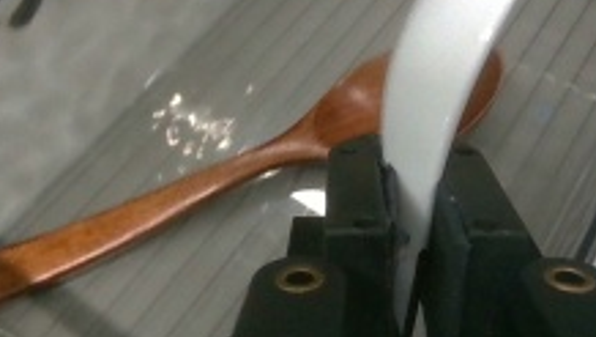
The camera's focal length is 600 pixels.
Q1. farther from camera: point x=561, y=6 or point x=61, y=15?
A1. Point x=561, y=6

Q2. Point x=91, y=9 — depth?
A2. 185 mm

Q3. the camera and point x=176, y=72 more than 600 mm apart?
A3. No

Q4. Estimate the camera's range to point x=397, y=190.
A4. 90 mm

Q5. camera to point x=307, y=42 distance pls
A5. 227 mm

Q6. Q: distance between point x=61, y=15 and point x=561, y=6?
A6. 181 mm

